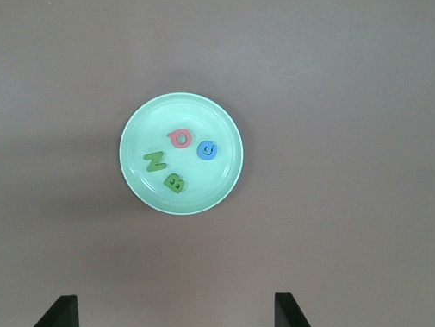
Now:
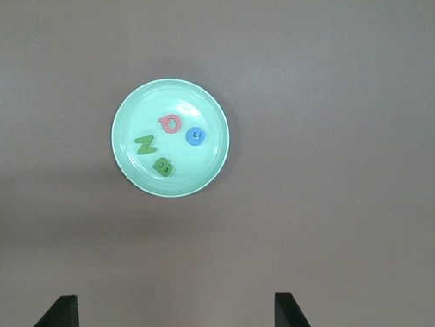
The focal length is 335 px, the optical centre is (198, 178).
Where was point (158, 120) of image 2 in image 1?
[168, 135]
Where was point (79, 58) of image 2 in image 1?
[81, 73]
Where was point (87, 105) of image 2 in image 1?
[92, 122]
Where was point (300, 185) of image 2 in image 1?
[317, 196]
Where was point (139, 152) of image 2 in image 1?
[148, 169]
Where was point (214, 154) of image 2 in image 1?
[228, 168]
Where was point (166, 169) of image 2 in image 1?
[178, 185]
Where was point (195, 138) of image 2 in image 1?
[207, 152]
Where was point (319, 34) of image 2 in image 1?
[336, 37]
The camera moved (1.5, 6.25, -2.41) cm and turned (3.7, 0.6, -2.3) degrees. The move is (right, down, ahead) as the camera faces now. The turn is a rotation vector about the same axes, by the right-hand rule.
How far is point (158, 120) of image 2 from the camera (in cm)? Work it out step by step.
Match in image 1: (168, 135)
Lens distortion: small
Corrected for the turn = (168, 135) rotated by (-3.7, -0.6, 2.3) degrees = (166, 156)
Parallax in y = 156 - 120 = 36 px
Pixels from centre = 156 - 178 = -22 px
Depth = (focal length × move down - pixels from centre × move ahead) / parallax = (335 × 6.25 - (-22) × (-2.41)) / 36 = (2093.75 - 53.02) / 36 = 2040.73 / 36 = 56.7 cm
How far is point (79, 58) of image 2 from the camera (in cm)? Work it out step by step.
Match in image 1: (81, 73)
Lens distortion: small
Corrected for the turn = (81, 73) rotated by (-3.7, -0.6, 2.3) degrees = (83, 91)
Parallax in y = 91 - 58 = 33 px
Pixels from centre = 91 - 178 = -87 px
Depth = (focal length × move down - pixels from centre × move ahead) / parallax = (335 × 6.25 - (-87) × (-2.41)) / 33 = (2093.75 - 209.67) / 33 = 1884.08 / 33 = 57.1 cm
